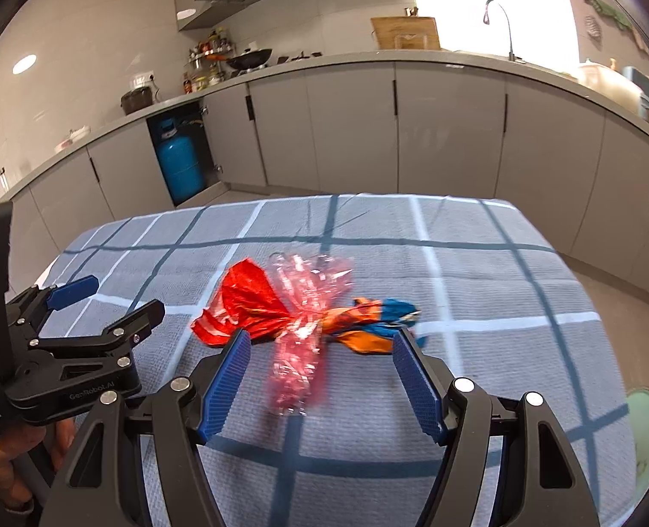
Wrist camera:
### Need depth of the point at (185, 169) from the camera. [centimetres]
Around 153.1 cm.

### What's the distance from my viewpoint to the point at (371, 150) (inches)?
Approximately 41.6 in.

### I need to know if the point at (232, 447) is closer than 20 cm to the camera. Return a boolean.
true

